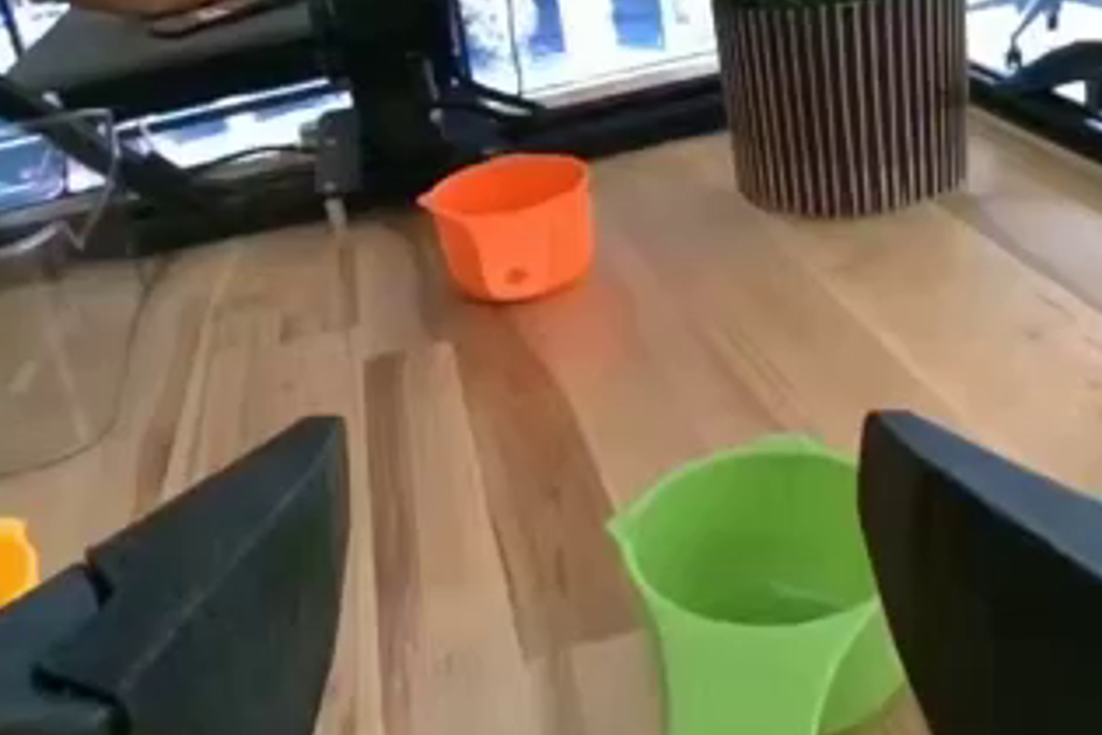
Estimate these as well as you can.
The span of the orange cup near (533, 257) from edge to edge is 0.082 m.
